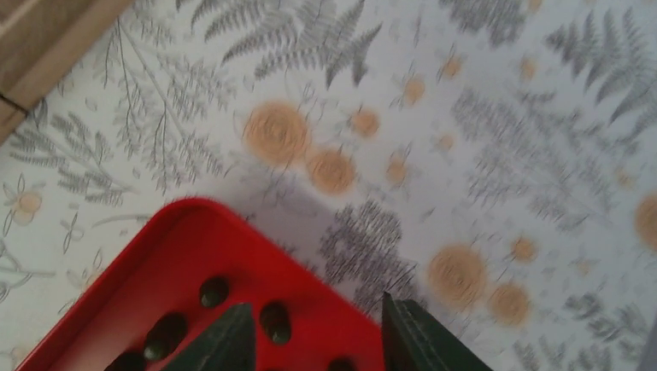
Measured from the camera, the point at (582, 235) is 261 mm away.
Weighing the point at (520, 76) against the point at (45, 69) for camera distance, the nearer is the point at (45, 69).
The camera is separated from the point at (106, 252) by 194 mm.
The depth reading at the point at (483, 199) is 248 mm.
